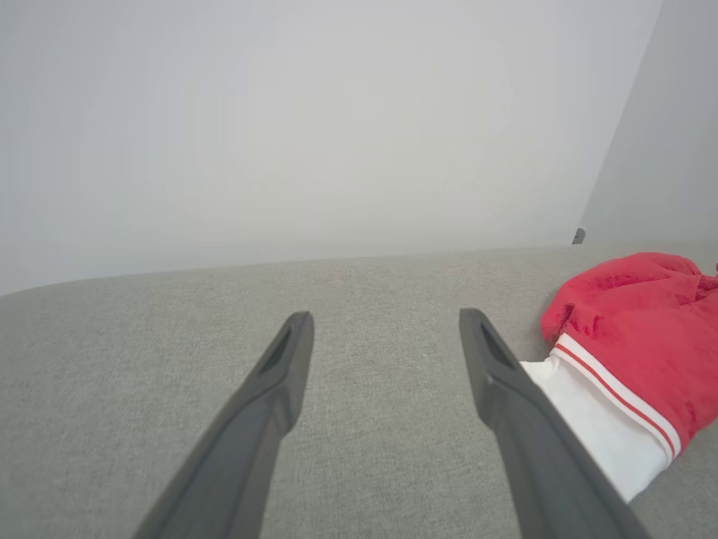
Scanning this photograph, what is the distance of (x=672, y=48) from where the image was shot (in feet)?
1.778

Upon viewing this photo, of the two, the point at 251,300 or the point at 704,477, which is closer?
the point at 704,477

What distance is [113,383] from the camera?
11.41 inches

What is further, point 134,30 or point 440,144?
point 440,144

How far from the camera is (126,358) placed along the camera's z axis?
31.0cm

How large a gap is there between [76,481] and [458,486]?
22.8 cm

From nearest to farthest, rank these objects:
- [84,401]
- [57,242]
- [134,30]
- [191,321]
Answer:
1. [84,401]
2. [191,321]
3. [134,30]
4. [57,242]

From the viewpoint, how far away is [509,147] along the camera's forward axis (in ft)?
1.956

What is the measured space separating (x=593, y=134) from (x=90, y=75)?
755mm

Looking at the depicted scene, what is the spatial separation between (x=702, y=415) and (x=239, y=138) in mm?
568

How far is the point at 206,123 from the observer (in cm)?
50.1

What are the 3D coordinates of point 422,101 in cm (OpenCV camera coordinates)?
(9.6, -25.2, 53.5)

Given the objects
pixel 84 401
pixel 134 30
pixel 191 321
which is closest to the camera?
pixel 84 401

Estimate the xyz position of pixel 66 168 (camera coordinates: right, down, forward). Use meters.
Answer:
(-0.384, -0.134, 0.500)

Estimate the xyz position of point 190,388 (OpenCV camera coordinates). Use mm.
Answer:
(-123, 87, 281)

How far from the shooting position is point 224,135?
1.687 feet

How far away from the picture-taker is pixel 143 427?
25.7cm

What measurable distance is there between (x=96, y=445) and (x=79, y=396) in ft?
0.171

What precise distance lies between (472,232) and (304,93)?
380mm

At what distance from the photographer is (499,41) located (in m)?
0.504

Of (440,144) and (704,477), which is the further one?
(440,144)

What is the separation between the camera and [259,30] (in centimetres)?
45.3

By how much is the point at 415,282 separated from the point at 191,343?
0.707ft
